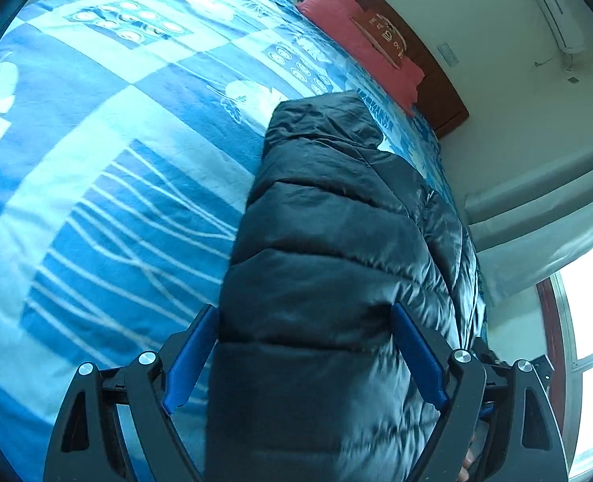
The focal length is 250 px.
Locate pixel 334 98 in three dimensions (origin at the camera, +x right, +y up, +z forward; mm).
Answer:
(31, 119, 178)

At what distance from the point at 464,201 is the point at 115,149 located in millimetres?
1213

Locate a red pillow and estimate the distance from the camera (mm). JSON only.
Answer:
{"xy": [359, 46], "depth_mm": 819}

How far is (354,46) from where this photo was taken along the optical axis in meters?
0.811

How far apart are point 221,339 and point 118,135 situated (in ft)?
0.478

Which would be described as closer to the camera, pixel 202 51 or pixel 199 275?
pixel 199 275

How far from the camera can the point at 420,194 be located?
16.2 centimetres

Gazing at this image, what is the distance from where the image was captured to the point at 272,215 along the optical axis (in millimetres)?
121

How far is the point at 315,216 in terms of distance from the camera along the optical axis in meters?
0.121

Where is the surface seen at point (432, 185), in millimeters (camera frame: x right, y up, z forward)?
(478, 197, 750)

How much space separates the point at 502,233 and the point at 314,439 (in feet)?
3.266

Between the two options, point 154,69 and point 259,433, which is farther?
point 154,69

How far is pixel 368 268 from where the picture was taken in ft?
0.372

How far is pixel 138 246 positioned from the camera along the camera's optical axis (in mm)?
118

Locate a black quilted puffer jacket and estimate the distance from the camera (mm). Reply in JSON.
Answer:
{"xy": [335, 262], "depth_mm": 110}

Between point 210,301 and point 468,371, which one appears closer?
point 468,371

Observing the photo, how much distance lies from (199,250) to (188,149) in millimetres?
78

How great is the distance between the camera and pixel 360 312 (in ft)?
0.335

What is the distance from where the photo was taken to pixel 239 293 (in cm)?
10.9

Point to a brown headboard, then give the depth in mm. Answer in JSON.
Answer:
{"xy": [435, 90], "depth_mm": 1188}
